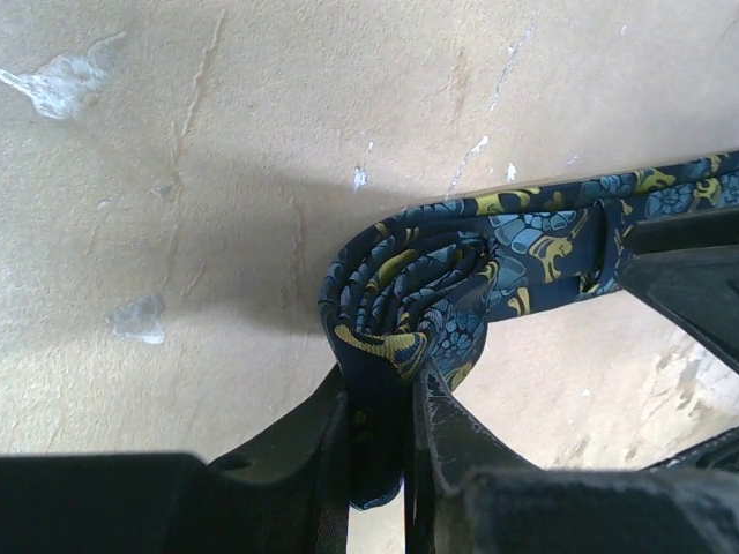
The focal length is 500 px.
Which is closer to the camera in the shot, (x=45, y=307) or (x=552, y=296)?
(x=45, y=307)

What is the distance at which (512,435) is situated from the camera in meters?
0.277

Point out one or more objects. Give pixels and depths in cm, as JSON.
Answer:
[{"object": "small coil", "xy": [410, 294], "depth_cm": 16.0}]

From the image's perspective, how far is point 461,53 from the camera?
7.00 inches

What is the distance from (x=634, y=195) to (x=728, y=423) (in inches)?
12.99

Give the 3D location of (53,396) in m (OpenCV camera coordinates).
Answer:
(-0.096, 0.037, 0.160)

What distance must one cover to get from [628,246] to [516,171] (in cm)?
5.8

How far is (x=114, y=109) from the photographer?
140mm

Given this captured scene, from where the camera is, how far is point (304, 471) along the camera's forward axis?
7.0 cm

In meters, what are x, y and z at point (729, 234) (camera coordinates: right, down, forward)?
(0.141, -0.017, 0.181)

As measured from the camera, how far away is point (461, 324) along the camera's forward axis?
0.165 m

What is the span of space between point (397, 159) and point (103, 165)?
0.093 metres

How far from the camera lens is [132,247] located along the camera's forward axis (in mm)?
154

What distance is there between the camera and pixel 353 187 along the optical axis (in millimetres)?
179

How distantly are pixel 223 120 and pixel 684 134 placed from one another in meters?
0.236

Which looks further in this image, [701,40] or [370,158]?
[701,40]

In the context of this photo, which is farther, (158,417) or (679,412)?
(679,412)

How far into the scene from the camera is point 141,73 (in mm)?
140
